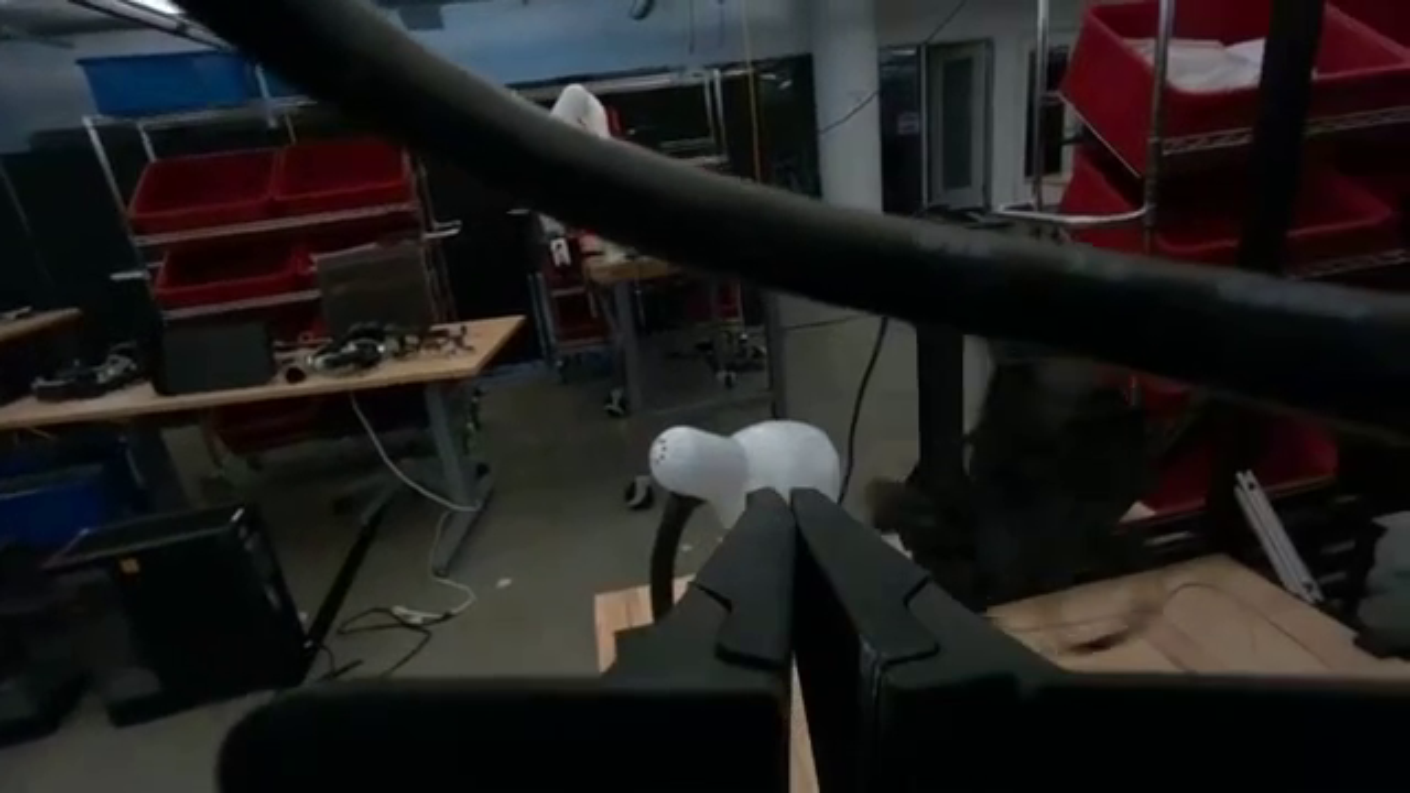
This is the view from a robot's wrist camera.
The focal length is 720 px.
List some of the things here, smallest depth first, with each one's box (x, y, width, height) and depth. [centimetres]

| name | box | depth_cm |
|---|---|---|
| wooden workbench | [595, 557, 815, 236] | 76.9 |
| red plastic bin | [1062, 150, 337, 121] | 165.7 |
| red plastic bin | [1062, 0, 348, 174] | 168.4 |
| black computer tower | [48, 507, 258, 218] | 202.5 |
| blue plastic bin | [0, 465, 126, 86] | 234.2 |
| wooden workbench | [584, 256, 97, 30] | 257.7 |
| wooden workbench | [0, 315, 524, 115] | 273.9 |
| blue plastic bin | [79, 51, 179, 66] | 303.8 |
| red plastic bin | [128, 150, 147, 83] | 328.7 |
| red plastic bin | [154, 245, 143, 63] | 329.5 |
| red plastic bin | [273, 139, 139, 77] | 332.1 |
| red plastic bin | [212, 397, 114, 59] | 334.1 |
| red plastic bin | [293, 216, 126, 68] | 338.8 |

